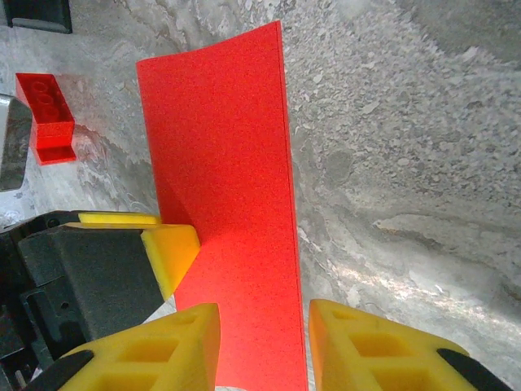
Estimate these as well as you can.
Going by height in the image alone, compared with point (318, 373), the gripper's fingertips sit higher.
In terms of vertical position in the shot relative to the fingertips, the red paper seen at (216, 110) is further up.
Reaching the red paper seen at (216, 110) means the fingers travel 2.3 cm to the left, 4.4 cm up and 8.7 cm forward.
